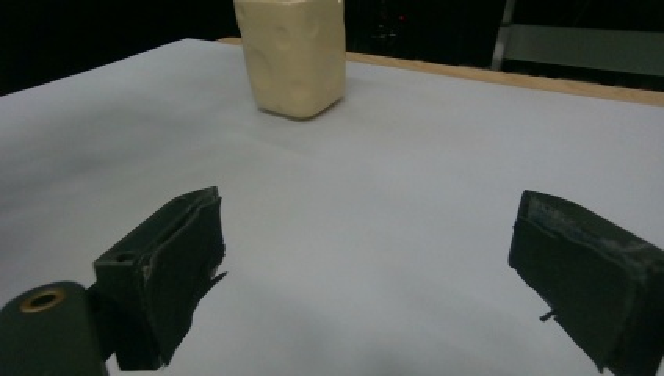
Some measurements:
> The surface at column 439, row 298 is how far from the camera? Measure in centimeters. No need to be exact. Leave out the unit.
18
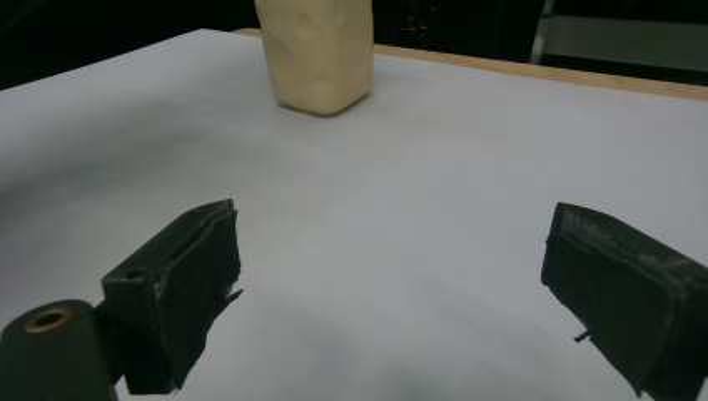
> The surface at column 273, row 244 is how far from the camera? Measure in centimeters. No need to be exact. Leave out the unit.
22
